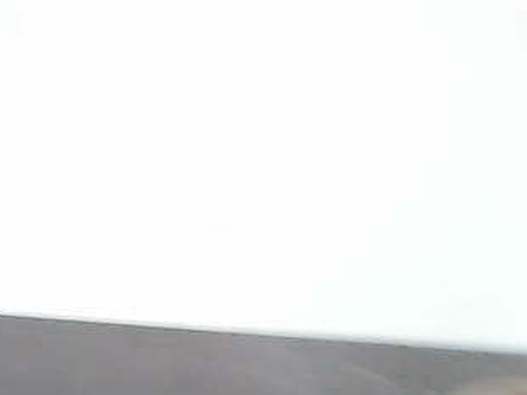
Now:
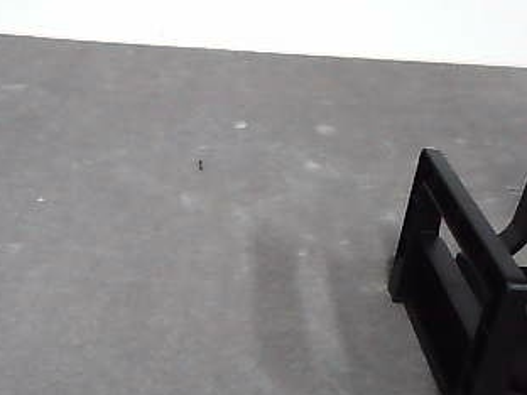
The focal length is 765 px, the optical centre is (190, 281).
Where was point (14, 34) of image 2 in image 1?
out of view
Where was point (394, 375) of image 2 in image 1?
out of view
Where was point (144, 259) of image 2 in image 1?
out of view
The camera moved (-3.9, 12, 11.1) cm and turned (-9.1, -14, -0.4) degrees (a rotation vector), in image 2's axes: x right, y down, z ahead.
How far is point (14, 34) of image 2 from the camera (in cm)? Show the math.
Same point in image 1: out of view, so can't triangulate
Depth by eye: about 74.5 cm
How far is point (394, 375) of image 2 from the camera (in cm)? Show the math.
Same point in image 1: out of view, so can't triangulate
Depth by eye: about 33.4 cm
